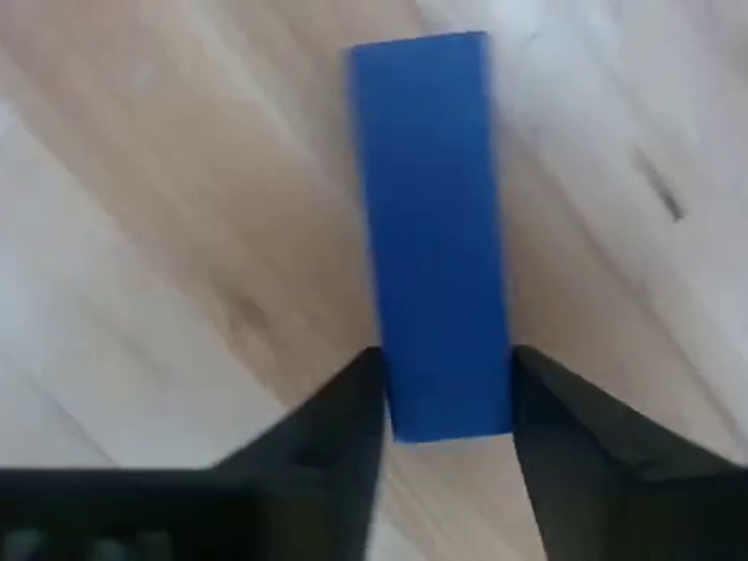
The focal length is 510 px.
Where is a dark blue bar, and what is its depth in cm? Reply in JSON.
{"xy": [423, 232], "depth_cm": 9.2}
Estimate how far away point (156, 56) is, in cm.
9.9
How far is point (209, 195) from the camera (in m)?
0.105
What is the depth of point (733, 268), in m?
0.101
